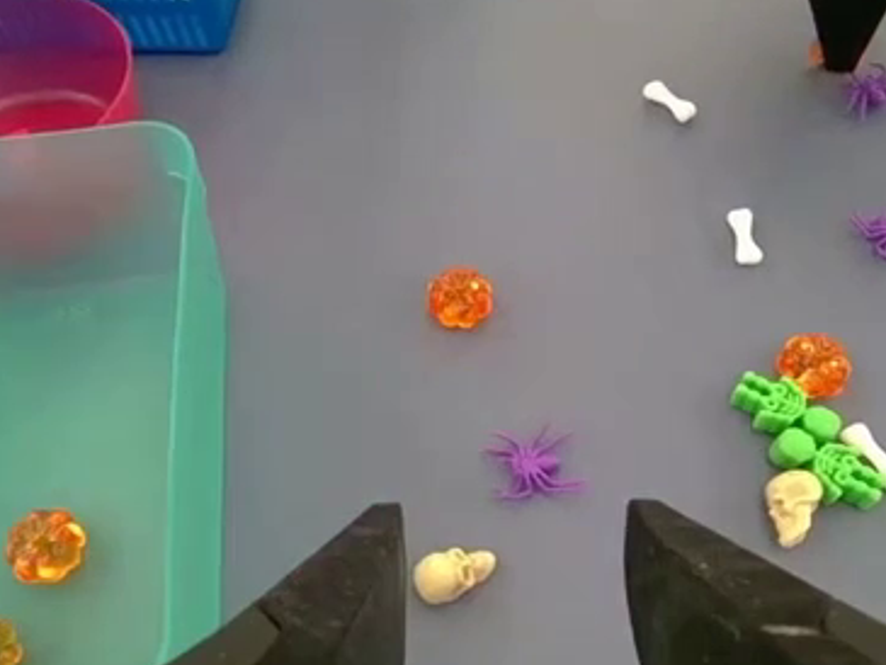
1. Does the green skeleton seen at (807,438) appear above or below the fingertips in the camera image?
Above.
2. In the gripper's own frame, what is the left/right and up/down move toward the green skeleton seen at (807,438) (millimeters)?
108 mm to the right and 39 mm down.
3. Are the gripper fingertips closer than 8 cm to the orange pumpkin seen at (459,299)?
No.
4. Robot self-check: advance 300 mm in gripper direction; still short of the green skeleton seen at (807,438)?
No.
